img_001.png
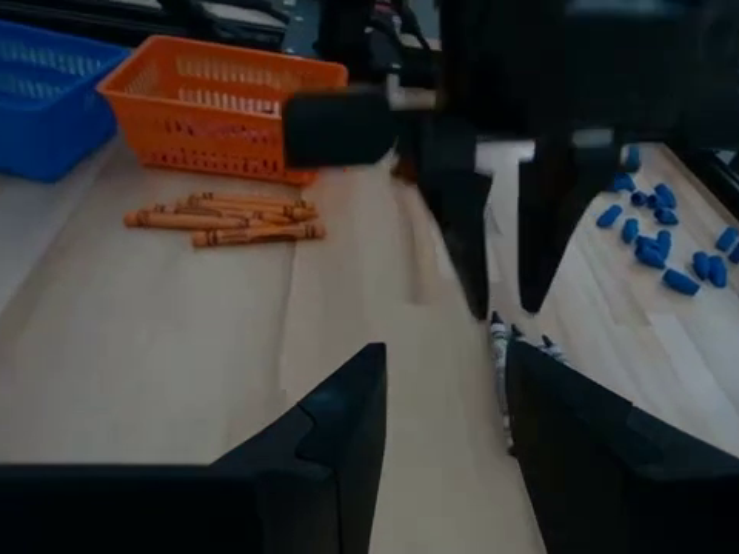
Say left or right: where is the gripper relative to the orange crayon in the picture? Right.
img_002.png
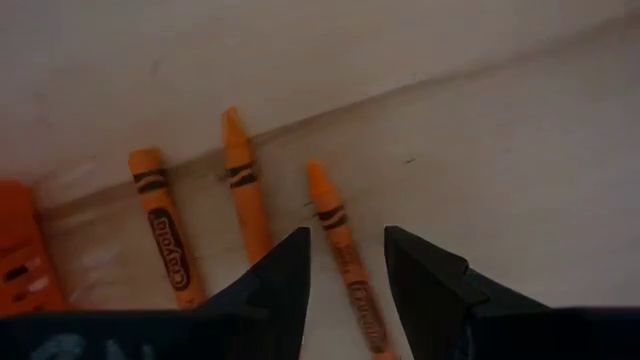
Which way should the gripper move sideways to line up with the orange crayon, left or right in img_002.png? Left.
